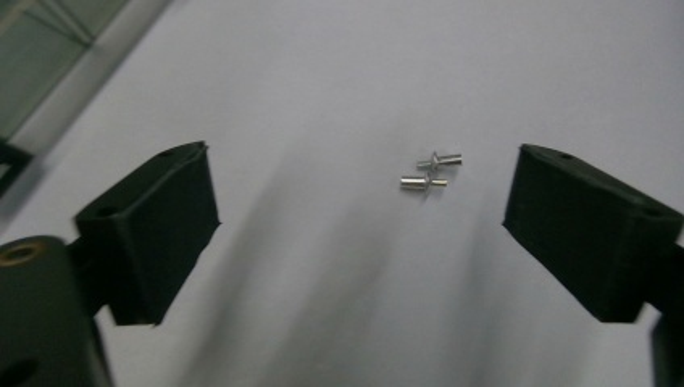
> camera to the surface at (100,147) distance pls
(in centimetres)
12.9 cm, roughly.
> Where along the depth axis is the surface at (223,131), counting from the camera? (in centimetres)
About 13.4 cm from the camera.
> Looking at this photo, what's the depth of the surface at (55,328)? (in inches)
It's roughly 1.8 in from the lens.
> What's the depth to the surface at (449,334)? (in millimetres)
Approximately 126 mm.
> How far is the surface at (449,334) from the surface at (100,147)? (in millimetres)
Close to 146 mm.
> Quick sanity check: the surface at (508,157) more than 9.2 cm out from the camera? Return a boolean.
true
